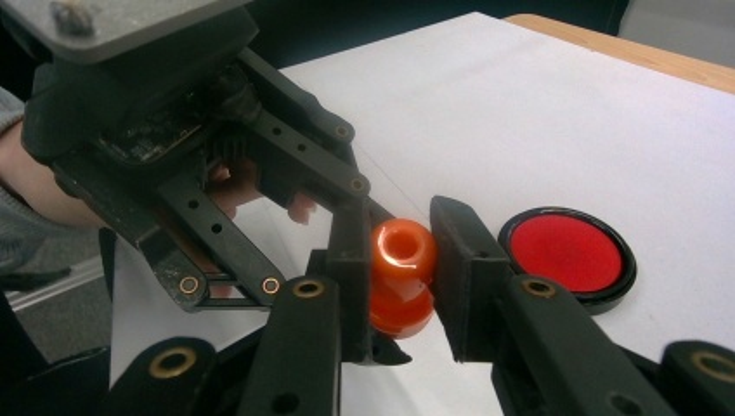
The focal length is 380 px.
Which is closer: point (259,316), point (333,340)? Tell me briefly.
Looks like point (333,340).

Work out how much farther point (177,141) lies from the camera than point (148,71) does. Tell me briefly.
Around 2.9 centimetres, I think.

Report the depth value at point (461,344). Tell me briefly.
Close to 7.2 centimetres.

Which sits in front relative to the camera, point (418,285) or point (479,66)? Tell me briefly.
That's point (418,285).

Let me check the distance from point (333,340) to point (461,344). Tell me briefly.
Best guess: 3.0 centimetres.

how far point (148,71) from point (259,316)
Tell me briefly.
Around 16.1 centimetres.

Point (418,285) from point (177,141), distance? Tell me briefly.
approx 8.0 centimetres

